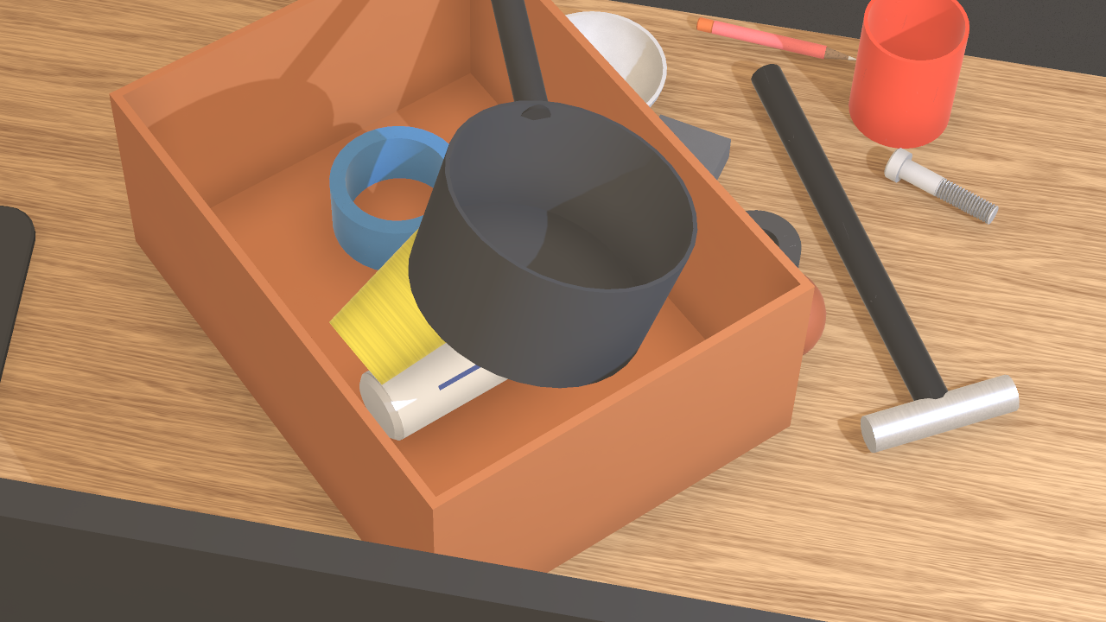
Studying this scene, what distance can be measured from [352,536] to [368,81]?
1.193 feet

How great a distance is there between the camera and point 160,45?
206.3cm

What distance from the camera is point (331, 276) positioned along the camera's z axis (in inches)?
76.23

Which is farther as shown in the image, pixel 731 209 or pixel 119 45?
pixel 119 45

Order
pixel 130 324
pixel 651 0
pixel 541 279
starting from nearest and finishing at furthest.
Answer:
pixel 541 279
pixel 130 324
pixel 651 0

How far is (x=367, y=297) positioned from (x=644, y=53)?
376 millimetres

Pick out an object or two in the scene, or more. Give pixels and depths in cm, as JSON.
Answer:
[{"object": "hammer", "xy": [878, 293], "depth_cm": 191.2}, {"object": "pot", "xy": [554, 224], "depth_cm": 180.6}]

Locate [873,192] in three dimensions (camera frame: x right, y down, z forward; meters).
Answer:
(0.241, -0.089, 1.996)

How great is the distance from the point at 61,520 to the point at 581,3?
954 mm

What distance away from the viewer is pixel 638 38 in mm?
2047

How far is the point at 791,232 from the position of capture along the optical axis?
1.948m

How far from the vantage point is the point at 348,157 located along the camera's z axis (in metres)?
1.939

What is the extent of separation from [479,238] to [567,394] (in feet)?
0.884

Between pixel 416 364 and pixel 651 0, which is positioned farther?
pixel 651 0

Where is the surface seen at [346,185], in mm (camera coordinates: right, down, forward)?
(-151, -92, 1937)

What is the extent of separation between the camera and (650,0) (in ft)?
8.544

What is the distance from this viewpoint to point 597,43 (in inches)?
81.07

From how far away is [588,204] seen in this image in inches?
70.84
